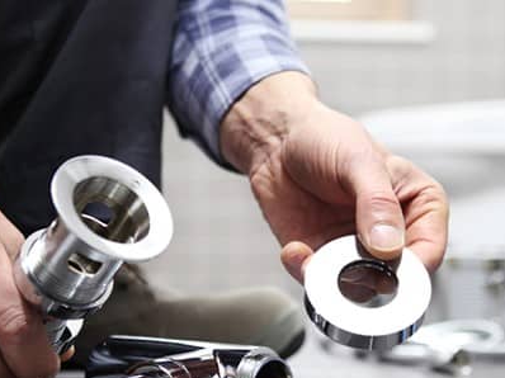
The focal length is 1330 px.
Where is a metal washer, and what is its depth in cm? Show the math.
Position in the image: (357, 315)
Endpoints: (303, 282), (424, 313)
Span in the image = sqrt((424 - 303)^2 + (313 - 282)^2) = 125 px
True span ≈ 6.2 cm
Distance = focal length * true span / span in the image = 1330 * 6.2 / 125 = 66.0 cm
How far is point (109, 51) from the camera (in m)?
0.806
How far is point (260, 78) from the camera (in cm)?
83.4
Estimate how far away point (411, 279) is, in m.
0.676
